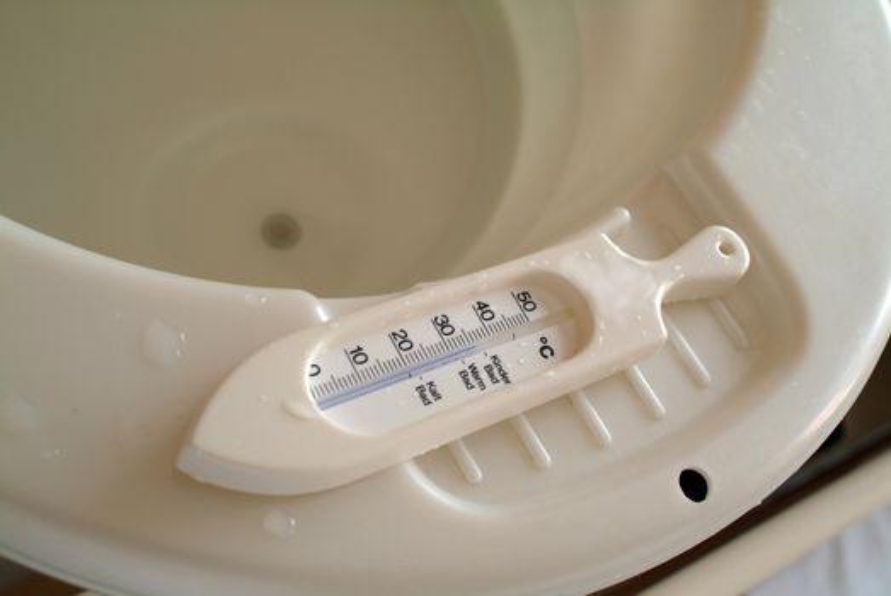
camera range to the point at <803, 251>	36.7 cm
lens-to-white plastic thermometer at <445, 363> distance	33.7 cm
the point at <760, 50> camera distance	38.9 cm
sensor-to-point at <210, 431> distance	31.0 cm
